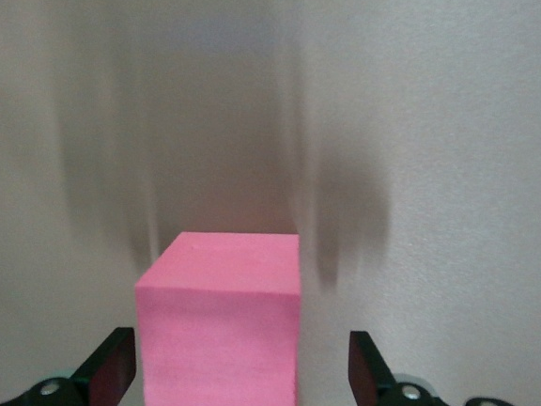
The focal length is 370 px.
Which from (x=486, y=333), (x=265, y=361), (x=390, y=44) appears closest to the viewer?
(x=265, y=361)

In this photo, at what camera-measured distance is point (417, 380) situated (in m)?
0.182

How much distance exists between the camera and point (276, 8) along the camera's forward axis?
155mm

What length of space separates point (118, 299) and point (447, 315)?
172 millimetres

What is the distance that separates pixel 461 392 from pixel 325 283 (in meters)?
0.088

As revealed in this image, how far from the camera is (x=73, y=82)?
0.582ft

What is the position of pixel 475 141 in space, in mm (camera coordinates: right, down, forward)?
(86, -26, 153)

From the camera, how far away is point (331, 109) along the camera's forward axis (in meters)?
0.160

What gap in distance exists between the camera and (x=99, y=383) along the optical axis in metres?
0.116

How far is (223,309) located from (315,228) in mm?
67

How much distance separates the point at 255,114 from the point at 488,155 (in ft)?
0.334

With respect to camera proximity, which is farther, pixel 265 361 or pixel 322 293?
pixel 322 293

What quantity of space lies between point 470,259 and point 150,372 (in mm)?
144

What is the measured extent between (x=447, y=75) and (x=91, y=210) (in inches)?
7.17

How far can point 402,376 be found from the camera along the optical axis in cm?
18.3

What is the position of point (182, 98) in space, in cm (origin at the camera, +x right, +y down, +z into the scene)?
(-4.1, -4.9, 17.0)

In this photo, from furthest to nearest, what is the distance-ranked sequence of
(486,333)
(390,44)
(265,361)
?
(486,333)
(390,44)
(265,361)

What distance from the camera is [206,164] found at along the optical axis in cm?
17.6

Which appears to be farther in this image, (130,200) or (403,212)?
(130,200)

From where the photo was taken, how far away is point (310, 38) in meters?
0.155

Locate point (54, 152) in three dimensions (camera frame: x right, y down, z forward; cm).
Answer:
(-11.3, -2.6, 18.8)

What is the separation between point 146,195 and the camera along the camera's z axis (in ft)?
0.606
